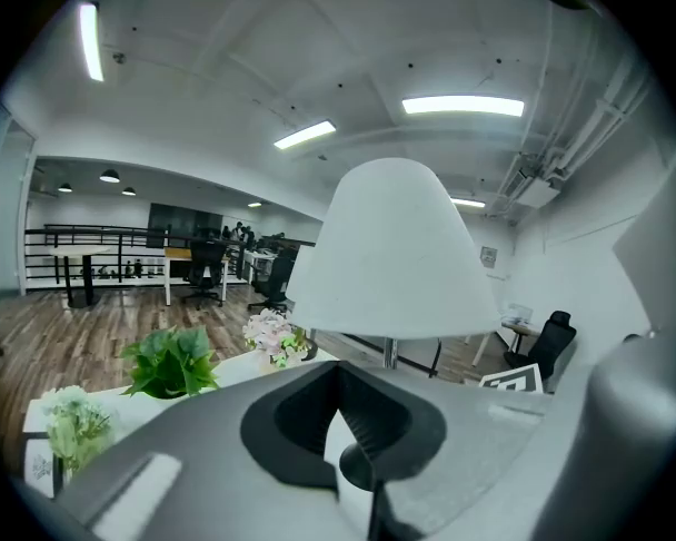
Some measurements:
Prompt: Give the pixel coordinates of any shade.
Response: <394, 253>

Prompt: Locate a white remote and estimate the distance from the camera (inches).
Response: not in view

